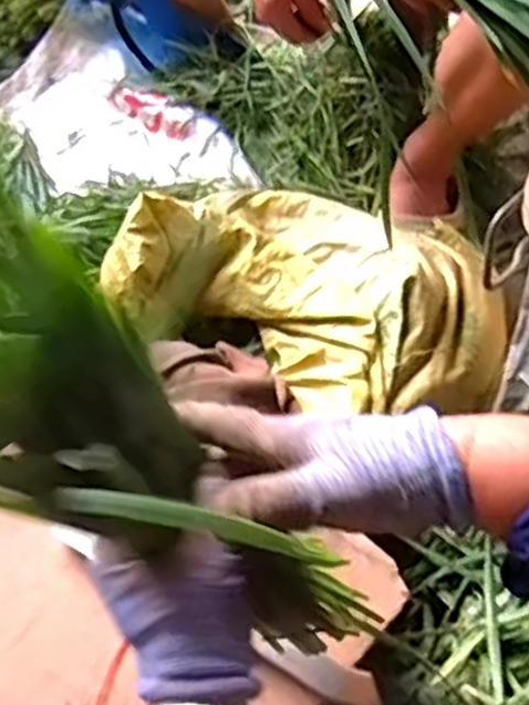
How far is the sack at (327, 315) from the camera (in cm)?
84.7
